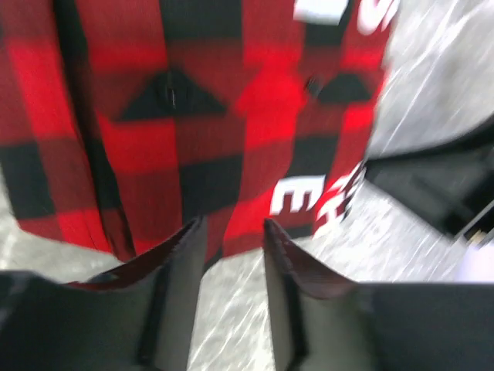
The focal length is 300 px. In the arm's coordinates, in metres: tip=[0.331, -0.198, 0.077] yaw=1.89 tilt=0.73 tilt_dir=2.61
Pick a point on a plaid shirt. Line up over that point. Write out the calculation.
Plaid shirt: at (153, 114)
Where the gripper would land: (208, 201)
Error right in the picture ≈ -0.025 m
Error up in the picture ≈ 0.051 m
Picture right, in the arm's axes = (cos(yaw), sin(yaw)) = (cos(1.89), sin(1.89)) = (-0.314, 0.949)
Picture up, in the arm's axes = (-sin(yaw), cos(yaw)) = (-0.949, -0.314)
Move = error right × picture right + error up × picture up = -0.025 × (-0.314, 0.949) + 0.051 × (-0.949, -0.314) = (-0.041, -0.040) m
Goal = tip + move = (0.331, -0.198) + (-0.041, -0.040) = (0.290, -0.238) m
Length of the move = √((-0.041)² + (-0.040)²) = 0.057 m
Lined up before the move (within 0.02 m)? 0.057 ≥ 0.02, so no
